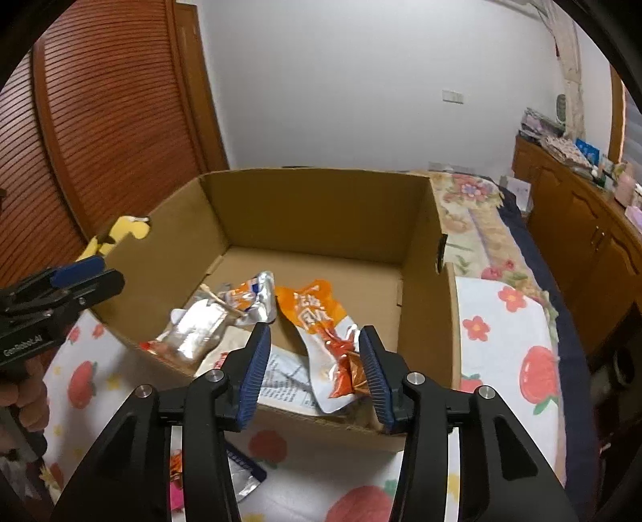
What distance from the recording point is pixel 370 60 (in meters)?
1.279

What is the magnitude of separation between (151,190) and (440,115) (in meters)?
1.910

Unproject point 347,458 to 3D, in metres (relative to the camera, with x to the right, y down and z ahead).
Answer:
(0.027, 0.155, 0.153)

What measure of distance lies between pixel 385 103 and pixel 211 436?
198.5 cm

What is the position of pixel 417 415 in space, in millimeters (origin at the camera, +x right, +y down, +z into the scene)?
(31, 45, 60)

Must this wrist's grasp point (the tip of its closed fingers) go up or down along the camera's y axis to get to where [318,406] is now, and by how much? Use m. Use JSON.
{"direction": "down", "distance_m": 0.075}

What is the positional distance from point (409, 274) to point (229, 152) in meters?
2.304

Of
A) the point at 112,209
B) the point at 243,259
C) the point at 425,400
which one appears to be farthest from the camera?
the point at 112,209

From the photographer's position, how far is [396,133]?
1.629 meters

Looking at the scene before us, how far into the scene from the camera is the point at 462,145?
152.1 centimetres

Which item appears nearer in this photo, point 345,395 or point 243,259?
point 345,395

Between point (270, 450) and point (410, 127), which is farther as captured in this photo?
point (410, 127)

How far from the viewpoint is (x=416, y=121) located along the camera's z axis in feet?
4.982

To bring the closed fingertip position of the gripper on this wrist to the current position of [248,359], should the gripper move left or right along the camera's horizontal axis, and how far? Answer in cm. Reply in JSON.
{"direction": "left", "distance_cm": 2.7}

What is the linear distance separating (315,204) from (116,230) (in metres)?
0.659

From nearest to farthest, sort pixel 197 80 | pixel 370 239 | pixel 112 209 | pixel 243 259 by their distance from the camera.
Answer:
1. pixel 370 239
2. pixel 243 259
3. pixel 112 209
4. pixel 197 80

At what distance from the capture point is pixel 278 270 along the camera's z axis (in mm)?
329

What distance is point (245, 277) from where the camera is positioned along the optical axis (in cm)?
32.6

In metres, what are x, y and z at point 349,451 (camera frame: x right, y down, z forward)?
(0.029, 0.150, 0.157)

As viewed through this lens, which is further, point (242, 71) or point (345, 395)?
point (242, 71)

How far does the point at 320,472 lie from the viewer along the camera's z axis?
146 mm

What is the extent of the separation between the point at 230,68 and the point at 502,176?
237.0cm

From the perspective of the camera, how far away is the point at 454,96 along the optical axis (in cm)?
128.0

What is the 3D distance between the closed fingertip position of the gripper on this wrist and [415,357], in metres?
0.074

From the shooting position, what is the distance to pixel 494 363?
0.187 metres

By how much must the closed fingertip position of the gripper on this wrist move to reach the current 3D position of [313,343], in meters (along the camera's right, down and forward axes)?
(-0.002, 0.032, 0.083)

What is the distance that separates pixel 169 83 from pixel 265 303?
1.150 metres
